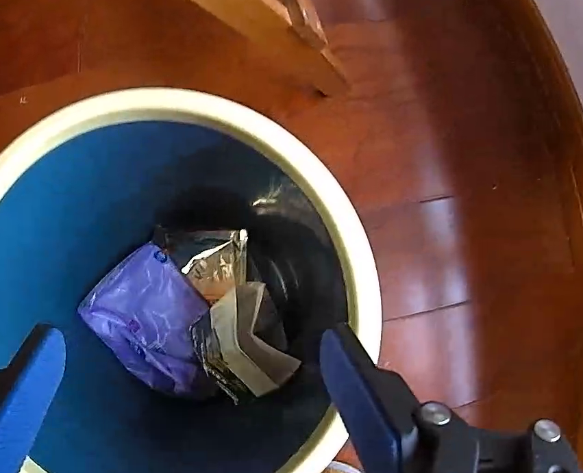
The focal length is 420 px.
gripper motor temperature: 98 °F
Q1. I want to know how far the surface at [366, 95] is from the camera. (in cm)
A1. 51.5 centimetres

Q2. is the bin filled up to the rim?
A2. no, there are only a few bits of trash at the bottom.

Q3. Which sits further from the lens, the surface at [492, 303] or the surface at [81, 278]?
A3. the surface at [492, 303]

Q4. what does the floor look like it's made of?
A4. polished reddish-brown wood

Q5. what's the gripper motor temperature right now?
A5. the gripper motor is at 98 °F.

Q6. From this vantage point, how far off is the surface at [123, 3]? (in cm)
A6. 50.3 centimetres

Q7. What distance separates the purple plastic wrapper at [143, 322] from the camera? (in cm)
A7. 36.3 centimetres

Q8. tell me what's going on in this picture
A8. the camera is looking down into a round bin with a pale rim and a dark blue inside, with a few crumpled wrappers at the bottom. the bin sits on a shiny reddish-brown floor, and part of a wooden leg shows near the top. dark gripper fingers poke in from the lower edges.

